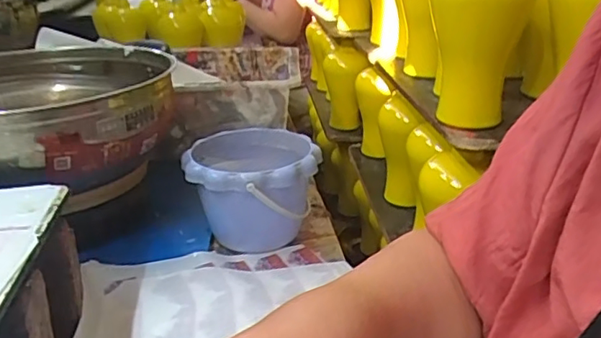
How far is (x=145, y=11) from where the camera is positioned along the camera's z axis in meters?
1.779

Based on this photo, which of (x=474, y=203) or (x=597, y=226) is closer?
(x=597, y=226)

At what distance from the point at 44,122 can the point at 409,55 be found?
491 mm

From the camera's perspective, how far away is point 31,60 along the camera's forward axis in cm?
83.6

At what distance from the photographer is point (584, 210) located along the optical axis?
25.4 centimetres

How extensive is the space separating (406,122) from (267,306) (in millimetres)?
425

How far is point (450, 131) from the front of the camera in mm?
591

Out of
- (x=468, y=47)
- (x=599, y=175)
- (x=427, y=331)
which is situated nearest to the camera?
(x=599, y=175)

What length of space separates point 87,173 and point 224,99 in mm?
313

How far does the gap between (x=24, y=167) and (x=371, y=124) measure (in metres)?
0.710

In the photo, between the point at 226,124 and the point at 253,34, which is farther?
the point at 253,34

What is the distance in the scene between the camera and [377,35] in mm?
1036

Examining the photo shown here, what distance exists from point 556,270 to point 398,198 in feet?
2.191

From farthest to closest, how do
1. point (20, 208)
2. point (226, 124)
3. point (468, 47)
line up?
point (226, 124) > point (468, 47) > point (20, 208)

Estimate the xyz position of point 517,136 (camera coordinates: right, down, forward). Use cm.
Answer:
(12.1, -1.8, 32.2)

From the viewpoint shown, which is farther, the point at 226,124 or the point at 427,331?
the point at 226,124

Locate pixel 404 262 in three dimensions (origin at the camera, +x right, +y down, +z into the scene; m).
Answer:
(0.061, 0.055, 0.339)

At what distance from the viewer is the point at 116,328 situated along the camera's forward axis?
549 mm

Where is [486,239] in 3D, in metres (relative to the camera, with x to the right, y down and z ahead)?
(0.105, 0.040, 0.325)

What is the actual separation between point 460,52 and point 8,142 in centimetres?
44.7

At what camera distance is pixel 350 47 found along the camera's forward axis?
1.236 m

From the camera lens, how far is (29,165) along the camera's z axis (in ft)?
1.881

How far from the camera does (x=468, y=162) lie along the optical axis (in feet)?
2.091
